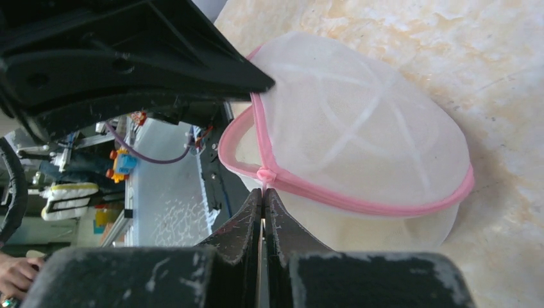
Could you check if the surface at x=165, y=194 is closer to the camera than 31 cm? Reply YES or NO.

NO

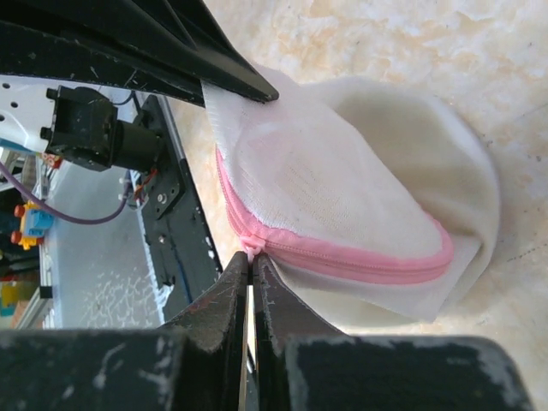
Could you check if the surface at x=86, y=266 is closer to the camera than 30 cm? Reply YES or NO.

NO

